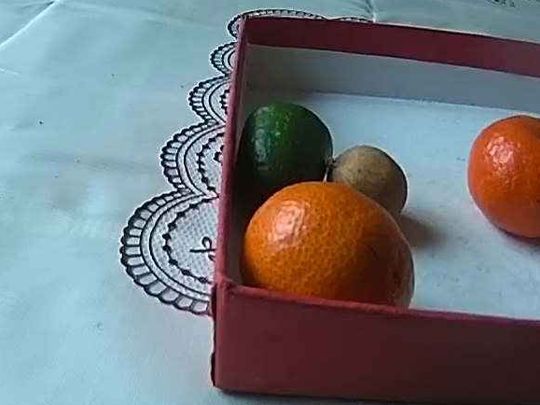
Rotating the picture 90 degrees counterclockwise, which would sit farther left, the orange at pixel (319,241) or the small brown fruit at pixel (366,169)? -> the small brown fruit
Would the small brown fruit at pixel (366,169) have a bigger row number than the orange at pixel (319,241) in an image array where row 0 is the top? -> no
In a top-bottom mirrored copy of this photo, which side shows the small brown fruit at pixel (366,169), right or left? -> right
